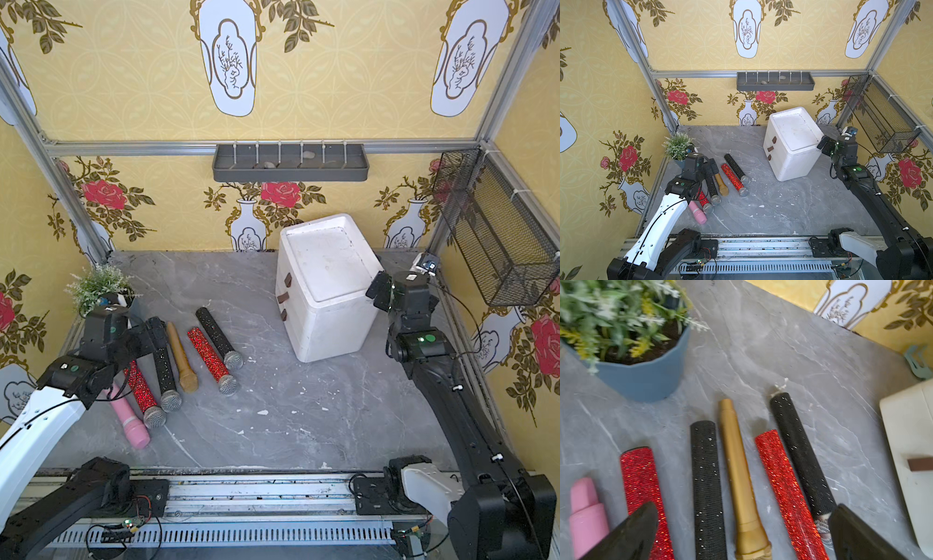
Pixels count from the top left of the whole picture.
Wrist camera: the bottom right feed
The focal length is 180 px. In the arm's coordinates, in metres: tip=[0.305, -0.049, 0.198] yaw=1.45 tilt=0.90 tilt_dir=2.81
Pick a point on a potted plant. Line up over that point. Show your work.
Potted plant: pixel (645, 377)
Where the gripper would land: (708, 501)
Gap right in the image ≈ -0.088 m
Gap up in the image ≈ 0.123 m
Image right, in the arm's axes = (cos(yaw), sin(yaw)) = (cos(1.45), sin(1.45)) = (0.121, 0.993)
Image up, in the arm's axes = (-sin(yaw), cos(yaw)) = (-0.993, 0.121)
Move = gap right × image right + gap up × image up = -0.088 × (0.121, 0.993) + 0.123 × (-0.993, 0.121) = (-0.133, -0.073) m
Target = tip + move = (0.305, -0.049) + (-0.133, -0.073) = (0.172, -0.122) m
Length of the move = √((-0.133)² + (-0.073)²) = 0.152 m
Lined up to begin with (within 0.02 m)? 0.152 ≥ 0.02, so no
